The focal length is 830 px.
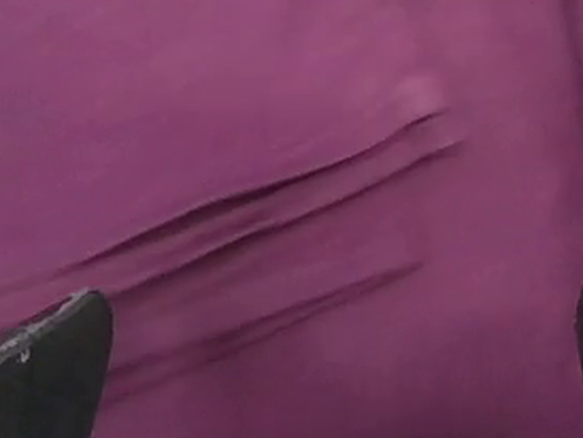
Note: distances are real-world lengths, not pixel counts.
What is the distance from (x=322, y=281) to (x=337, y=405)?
0.03 metres

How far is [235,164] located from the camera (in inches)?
7.47

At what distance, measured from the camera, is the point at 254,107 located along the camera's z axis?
0.635 ft

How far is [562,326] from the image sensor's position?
189 millimetres

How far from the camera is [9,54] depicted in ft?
0.68

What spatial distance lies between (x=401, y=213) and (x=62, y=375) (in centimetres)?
8.9

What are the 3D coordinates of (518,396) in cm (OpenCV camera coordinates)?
(5.3, 4.1, 19.1)

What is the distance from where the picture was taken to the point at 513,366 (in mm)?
191

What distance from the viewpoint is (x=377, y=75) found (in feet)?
0.61

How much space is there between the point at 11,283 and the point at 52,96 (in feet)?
0.15

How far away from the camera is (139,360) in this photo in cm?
20.2

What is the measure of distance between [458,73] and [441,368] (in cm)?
7.0

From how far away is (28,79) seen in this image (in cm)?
20.6

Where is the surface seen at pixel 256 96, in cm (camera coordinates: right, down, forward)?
(-0.8, -2.9, 19.4)

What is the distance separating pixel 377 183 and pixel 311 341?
41mm

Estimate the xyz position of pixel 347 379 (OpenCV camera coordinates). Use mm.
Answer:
(14, 38, 199)

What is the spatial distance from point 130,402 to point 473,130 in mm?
103

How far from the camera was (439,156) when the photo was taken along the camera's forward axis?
191mm
